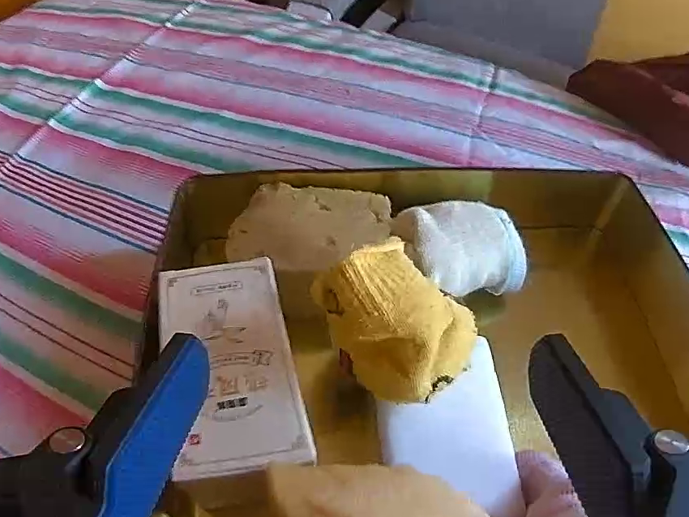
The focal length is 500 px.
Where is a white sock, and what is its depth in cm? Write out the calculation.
Pixel: (464, 246)
Edge pixels: (455, 200), (466, 296)
Span in the image = √((466 − 455)² + (296 − 200)²) = 97 px
Physical span ≈ 5.1 cm
Distance from the camera = focal length × physical span ÷ span in the image = 500 × 5.1 ÷ 97 = 26.3 cm
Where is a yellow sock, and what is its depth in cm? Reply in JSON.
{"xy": [398, 331], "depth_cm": 17.1}
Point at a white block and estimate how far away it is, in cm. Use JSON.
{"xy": [451, 426], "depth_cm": 20.0}
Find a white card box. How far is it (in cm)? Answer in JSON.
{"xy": [233, 355], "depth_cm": 17.9}
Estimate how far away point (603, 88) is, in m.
0.44
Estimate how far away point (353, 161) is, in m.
0.35
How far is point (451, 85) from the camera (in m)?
0.43
